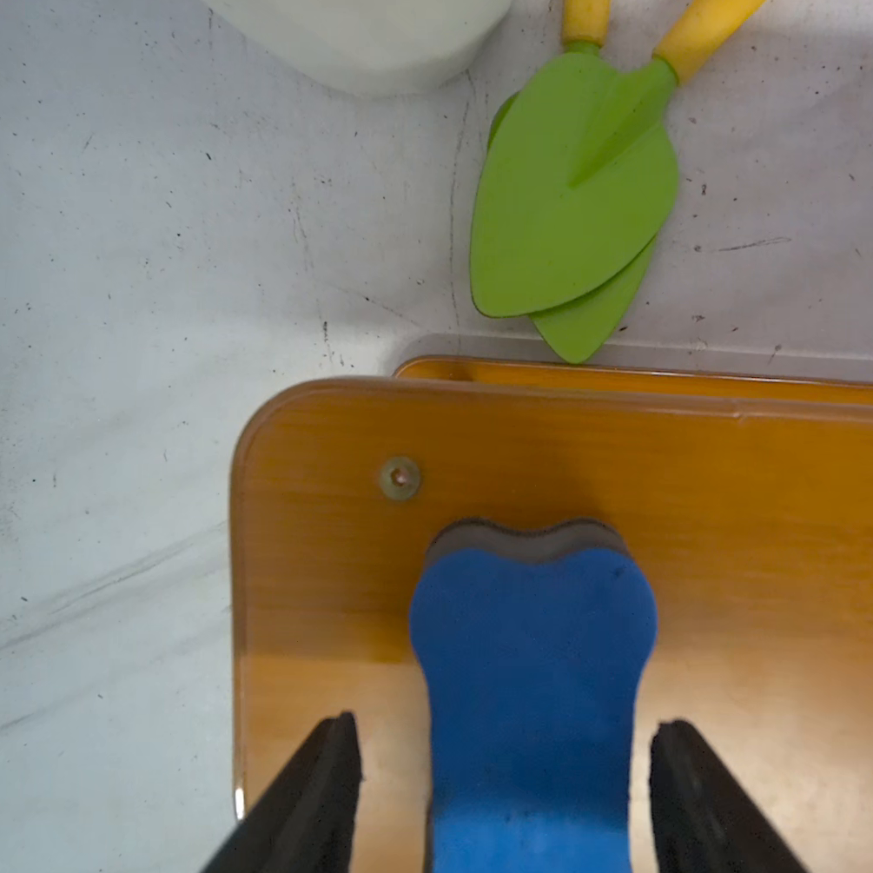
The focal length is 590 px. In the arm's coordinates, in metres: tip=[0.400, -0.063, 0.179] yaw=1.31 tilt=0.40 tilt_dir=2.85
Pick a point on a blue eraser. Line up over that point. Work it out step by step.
Blue eraser: at (532, 675)
Spot straight below the gripper: (512, 752)
Gap right in the image ≈ 0.002 m
Gap up in the image ≈ 0.014 m
Image right, in the arm's axes = (cos(yaw), sin(yaw)) = (cos(1.31), sin(1.31)) = (0.258, 0.966)
Image up, in the arm's axes = (-sin(yaw), cos(yaw)) = (-0.966, 0.258)
Move = gap right · image right + gap up · image up = 0.002 · (0.258, 0.966) + 0.014 · (-0.966, 0.258) = (-0.013, 0.006) m
New position = tip + move = (0.400, -0.063) + (-0.013, 0.006) = (0.387, -0.057) m
Length of the move = √((-0.013)² + 0.006²) = 0.014 m
Already lined up (within 0.02 m)? 0.014 < 0.02, so yes
